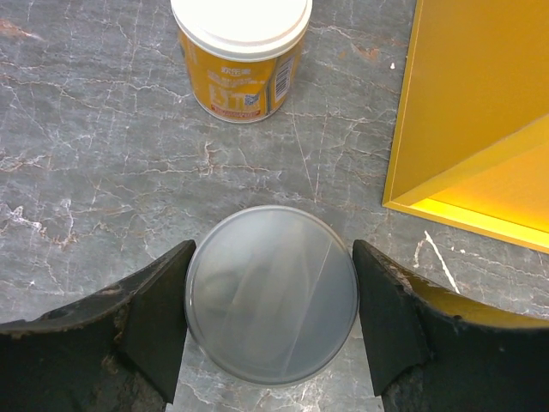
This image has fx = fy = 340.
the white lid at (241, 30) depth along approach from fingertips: 74 millimeters
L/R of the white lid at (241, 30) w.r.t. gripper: Left
